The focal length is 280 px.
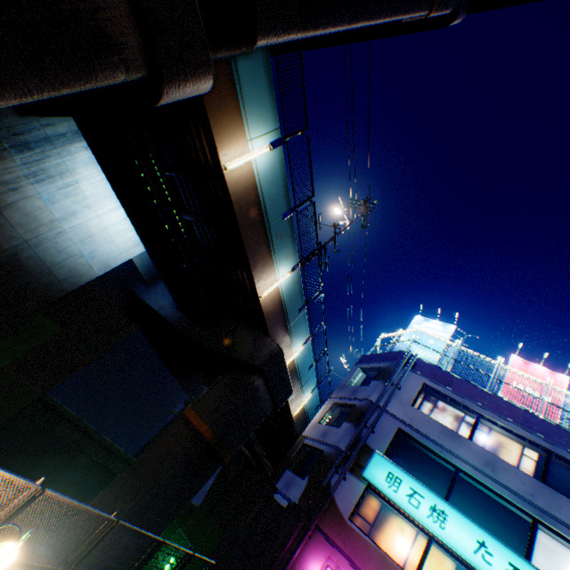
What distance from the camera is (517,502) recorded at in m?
11.3

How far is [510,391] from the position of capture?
53.4 feet

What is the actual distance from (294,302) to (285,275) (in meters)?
1.86

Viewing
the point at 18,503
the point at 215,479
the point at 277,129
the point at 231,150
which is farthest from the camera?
the point at 215,479

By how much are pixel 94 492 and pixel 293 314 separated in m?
22.8

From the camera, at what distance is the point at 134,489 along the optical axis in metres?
9.63

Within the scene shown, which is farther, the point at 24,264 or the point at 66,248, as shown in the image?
the point at 66,248

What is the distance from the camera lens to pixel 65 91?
4.77m

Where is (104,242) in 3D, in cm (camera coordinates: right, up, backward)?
(-924, 217, -1460)

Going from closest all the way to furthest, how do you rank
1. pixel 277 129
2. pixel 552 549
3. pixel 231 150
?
pixel 231 150 < pixel 277 129 < pixel 552 549

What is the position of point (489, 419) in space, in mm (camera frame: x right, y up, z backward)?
(9895, -6532, -13797)

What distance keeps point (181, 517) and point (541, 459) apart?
3529 cm

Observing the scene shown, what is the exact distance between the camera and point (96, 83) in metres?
5.01

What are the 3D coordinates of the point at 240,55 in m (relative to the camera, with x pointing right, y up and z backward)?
(-1.08, 5.50, -6.84)

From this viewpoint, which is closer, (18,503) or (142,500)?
(18,503)

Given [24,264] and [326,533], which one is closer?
[326,533]

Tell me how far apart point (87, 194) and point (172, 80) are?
10.4 metres

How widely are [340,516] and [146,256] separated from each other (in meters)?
16.0

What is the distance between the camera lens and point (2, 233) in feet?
38.2

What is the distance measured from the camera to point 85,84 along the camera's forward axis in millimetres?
4887

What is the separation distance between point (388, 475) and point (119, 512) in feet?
34.4

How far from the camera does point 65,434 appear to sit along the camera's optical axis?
61.5ft

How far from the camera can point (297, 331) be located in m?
14.7
